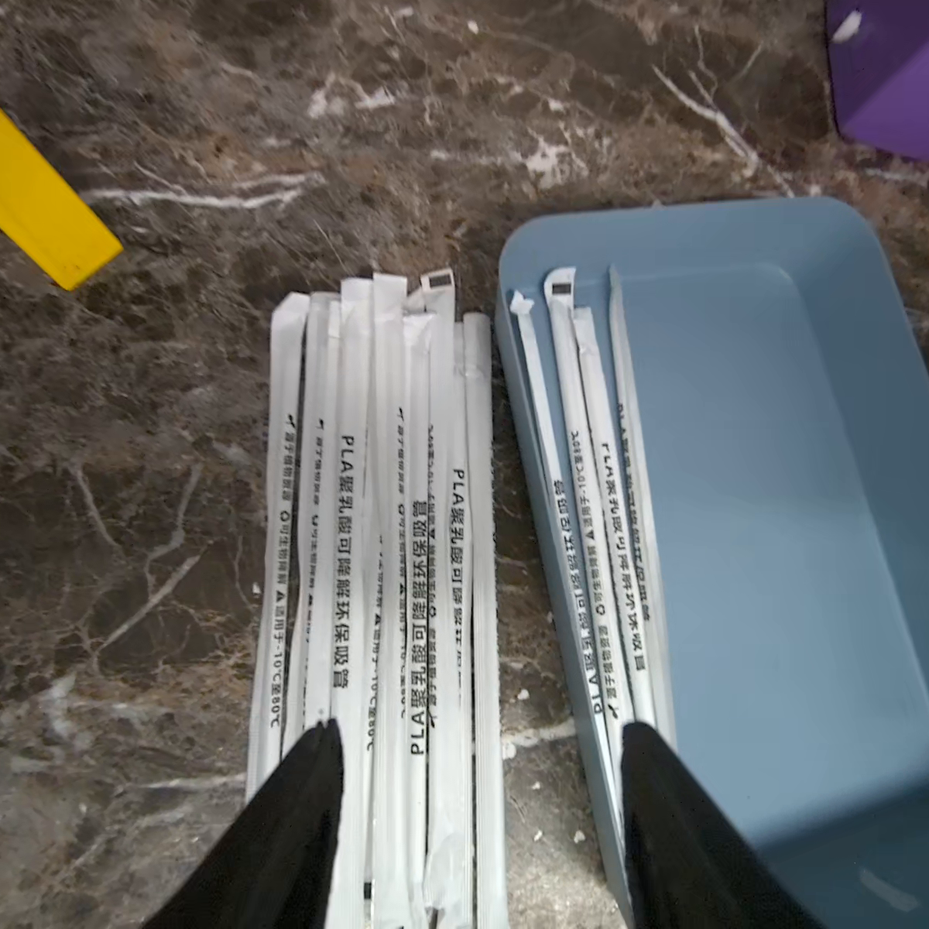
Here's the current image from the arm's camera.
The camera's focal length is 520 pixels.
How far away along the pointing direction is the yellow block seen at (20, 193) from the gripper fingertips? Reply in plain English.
Along where the gripper points, the separation between its tips and the yellow block seen at (20, 193) is 15.8 cm.
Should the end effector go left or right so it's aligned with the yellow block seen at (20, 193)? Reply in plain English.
Relative to the end effector, the yellow block seen at (20, 193) falls on the left.
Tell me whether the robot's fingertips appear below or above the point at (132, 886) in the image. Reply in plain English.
The robot's fingertips appear above the point at (132, 886) in the image.
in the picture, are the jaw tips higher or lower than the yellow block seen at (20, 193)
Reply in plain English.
The jaw tips are lower in the picture.
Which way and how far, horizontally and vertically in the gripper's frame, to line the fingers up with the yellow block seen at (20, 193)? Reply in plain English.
The sideways and vertical offset from the gripper's axis to the yellow block seen at (20, 193) is 17.3 cm left and 8.0 cm up.
